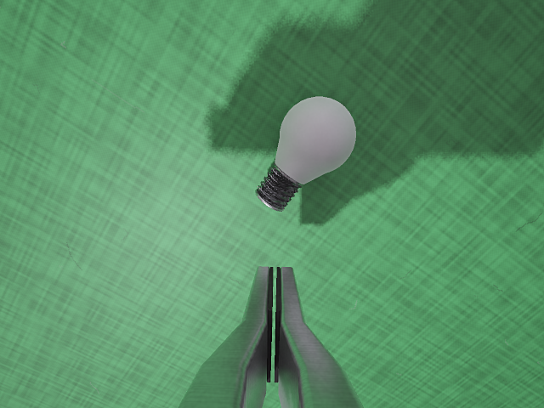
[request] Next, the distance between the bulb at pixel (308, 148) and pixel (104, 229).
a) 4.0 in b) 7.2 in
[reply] a
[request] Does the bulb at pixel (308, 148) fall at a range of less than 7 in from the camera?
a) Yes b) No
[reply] a
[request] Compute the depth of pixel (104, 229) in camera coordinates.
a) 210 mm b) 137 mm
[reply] b
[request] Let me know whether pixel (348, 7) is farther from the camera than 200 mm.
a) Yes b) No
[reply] b
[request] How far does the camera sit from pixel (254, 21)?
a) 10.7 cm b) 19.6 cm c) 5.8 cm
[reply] a
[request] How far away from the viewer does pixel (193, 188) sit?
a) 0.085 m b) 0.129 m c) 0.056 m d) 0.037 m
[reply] b
